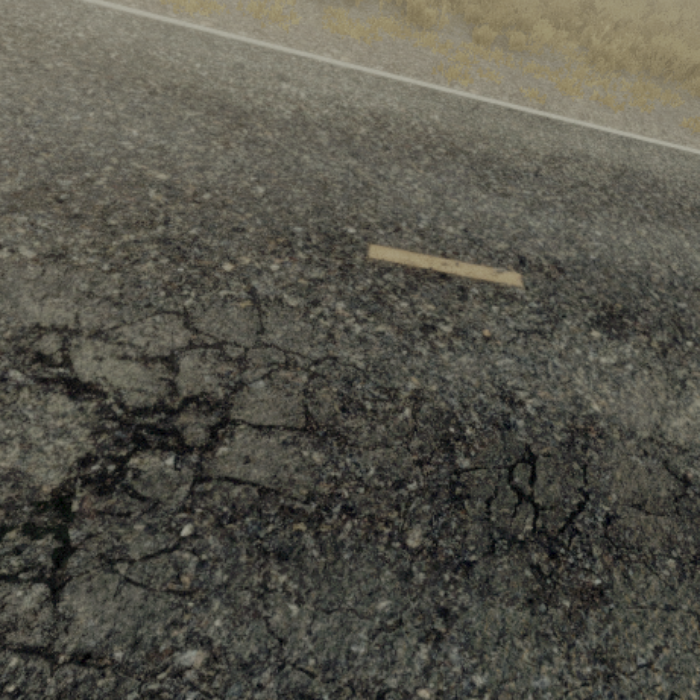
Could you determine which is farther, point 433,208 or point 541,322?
point 433,208

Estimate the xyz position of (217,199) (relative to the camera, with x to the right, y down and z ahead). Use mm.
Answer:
(-1199, -1401, 4526)

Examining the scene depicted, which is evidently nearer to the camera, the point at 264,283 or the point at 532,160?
the point at 264,283

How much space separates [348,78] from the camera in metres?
6.28

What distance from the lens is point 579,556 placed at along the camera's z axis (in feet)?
10.8

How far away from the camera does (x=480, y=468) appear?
11.5 ft

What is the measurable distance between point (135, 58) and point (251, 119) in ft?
5.39

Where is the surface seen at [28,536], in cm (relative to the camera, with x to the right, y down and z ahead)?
(-177, 102, 297)

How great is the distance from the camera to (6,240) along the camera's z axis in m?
3.95

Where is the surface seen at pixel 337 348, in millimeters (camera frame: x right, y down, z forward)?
(-80, -24, 3856)

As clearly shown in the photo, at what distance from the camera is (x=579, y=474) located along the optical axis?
3586 mm

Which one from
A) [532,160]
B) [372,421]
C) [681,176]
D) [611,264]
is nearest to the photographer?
[372,421]

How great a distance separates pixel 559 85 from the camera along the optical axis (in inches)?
297

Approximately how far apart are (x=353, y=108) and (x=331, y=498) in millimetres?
4700

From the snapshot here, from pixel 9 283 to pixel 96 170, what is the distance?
1354 mm

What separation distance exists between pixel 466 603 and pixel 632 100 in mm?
8676

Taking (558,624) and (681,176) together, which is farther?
(681,176)

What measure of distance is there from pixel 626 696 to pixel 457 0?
10.5 metres

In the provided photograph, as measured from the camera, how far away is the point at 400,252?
14.8ft

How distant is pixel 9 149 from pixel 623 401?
5.78m

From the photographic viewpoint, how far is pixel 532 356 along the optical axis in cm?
409

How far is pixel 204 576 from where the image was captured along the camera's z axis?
117 inches

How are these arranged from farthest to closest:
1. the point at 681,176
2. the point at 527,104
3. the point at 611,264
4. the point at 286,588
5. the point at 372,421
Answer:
the point at 527,104 → the point at 681,176 → the point at 611,264 → the point at 372,421 → the point at 286,588
